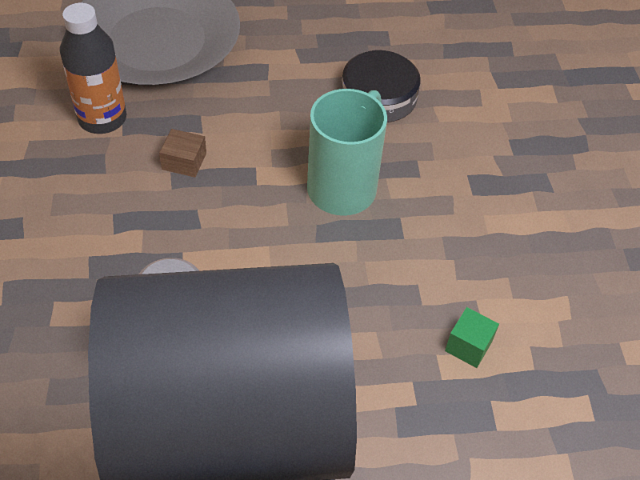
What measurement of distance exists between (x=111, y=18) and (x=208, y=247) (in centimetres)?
34.9

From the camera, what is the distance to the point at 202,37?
1.024 m

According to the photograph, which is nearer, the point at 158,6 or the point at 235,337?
the point at 235,337

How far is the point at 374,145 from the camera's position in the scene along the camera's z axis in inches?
32.01

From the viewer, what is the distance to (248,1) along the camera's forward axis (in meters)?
1.072

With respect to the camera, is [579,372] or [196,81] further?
[196,81]

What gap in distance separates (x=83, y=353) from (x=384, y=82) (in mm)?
422

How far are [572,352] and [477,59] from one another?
38.8 cm

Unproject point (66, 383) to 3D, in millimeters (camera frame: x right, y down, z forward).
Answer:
(-219, 124, 762)

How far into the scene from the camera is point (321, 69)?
100.7 cm

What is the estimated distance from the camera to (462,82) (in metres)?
1.003

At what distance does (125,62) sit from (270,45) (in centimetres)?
16.7

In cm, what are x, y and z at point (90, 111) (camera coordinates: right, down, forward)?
(-23.6, -13.2, 90.7)

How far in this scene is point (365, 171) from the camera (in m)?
0.836

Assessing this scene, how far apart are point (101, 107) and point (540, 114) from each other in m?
0.475

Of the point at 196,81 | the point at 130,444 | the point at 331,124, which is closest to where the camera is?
the point at 130,444

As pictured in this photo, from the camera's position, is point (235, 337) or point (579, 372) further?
point (579, 372)

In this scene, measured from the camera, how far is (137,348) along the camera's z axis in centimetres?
38.7

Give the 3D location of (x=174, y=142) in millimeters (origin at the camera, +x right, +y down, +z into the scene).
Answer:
(-148, -99, 895)

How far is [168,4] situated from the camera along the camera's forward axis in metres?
1.054

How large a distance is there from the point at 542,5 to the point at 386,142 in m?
0.311

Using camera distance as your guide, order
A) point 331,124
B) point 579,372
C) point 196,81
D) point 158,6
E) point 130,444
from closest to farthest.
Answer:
point 130,444 → point 579,372 → point 331,124 → point 196,81 → point 158,6

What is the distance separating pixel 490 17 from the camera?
3.521 feet
